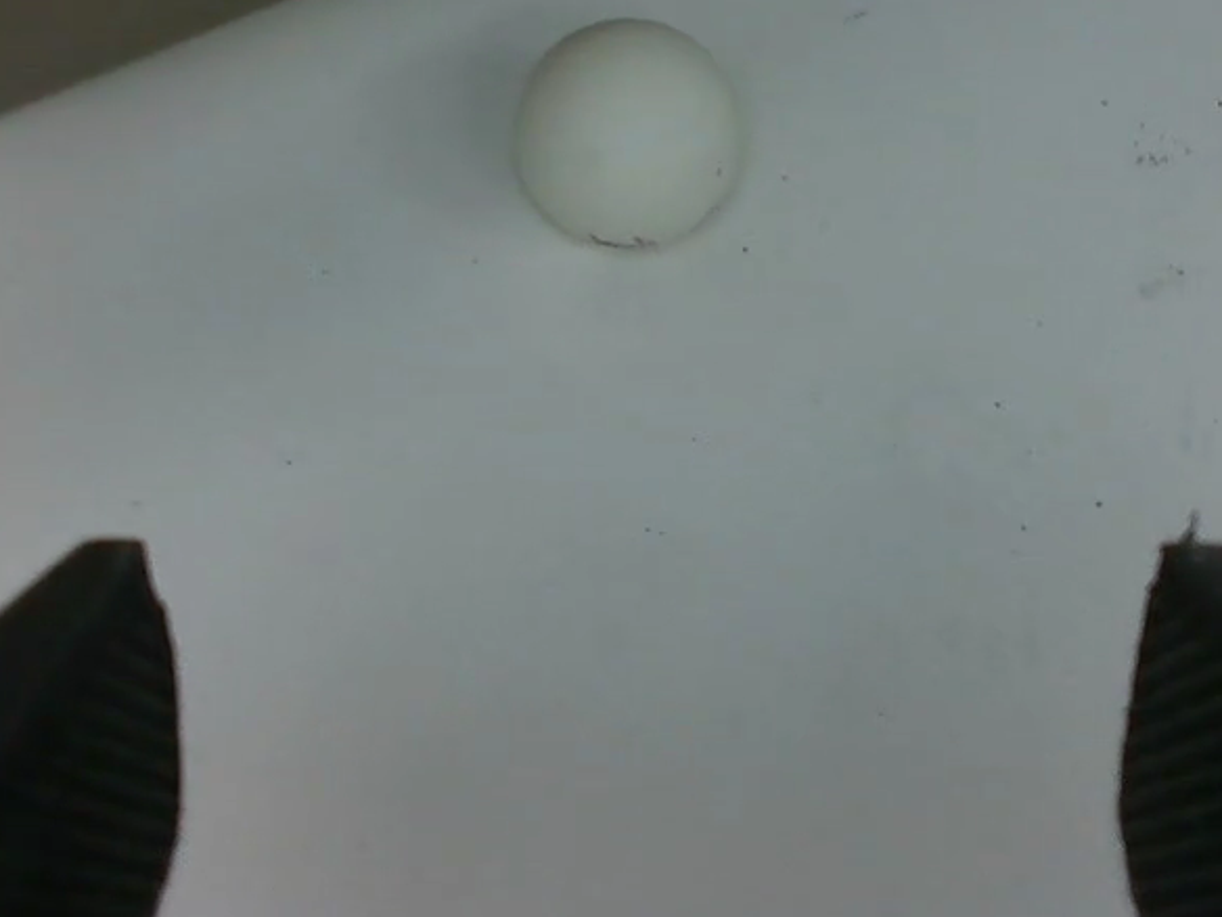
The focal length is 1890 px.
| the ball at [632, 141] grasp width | 4cm |
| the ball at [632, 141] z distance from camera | 31cm |
